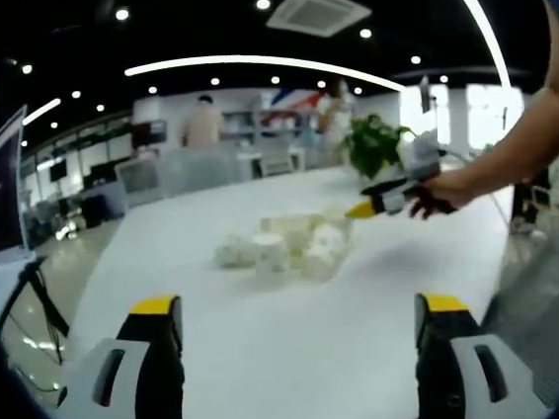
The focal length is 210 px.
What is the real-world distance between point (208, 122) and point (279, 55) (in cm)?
293.3

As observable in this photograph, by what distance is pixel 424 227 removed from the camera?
0.461m

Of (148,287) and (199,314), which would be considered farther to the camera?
(148,287)

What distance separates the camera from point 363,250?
412 mm

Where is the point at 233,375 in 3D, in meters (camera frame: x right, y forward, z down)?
(-0.056, 0.182, 0.188)

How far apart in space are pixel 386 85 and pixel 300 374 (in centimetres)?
628.8

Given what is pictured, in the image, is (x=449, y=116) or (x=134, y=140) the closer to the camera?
(x=134, y=140)

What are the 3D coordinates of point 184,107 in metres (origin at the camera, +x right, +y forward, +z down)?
(-2.337, 4.282, -2.443)

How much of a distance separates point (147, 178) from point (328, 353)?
1790 mm

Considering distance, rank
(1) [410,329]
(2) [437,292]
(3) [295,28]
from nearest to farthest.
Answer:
(1) [410,329]
(2) [437,292]
(3) [295,28]

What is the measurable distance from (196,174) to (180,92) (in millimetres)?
4473

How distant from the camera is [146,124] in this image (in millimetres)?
2297

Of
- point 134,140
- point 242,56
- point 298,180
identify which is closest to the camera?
point 298,180

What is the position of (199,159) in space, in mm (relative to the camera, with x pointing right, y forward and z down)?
(-447, 1084, -273)

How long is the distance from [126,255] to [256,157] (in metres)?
2.691

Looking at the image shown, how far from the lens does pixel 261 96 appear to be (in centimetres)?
496.8

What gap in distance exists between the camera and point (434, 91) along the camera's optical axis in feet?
12.426

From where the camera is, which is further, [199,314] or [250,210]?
[250,210]

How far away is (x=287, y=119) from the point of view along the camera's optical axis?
17.711 ft

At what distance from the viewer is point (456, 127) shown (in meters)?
3.559

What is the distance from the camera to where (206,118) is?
2174mm

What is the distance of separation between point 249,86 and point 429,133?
5.579m

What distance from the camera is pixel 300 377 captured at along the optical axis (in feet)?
0.578
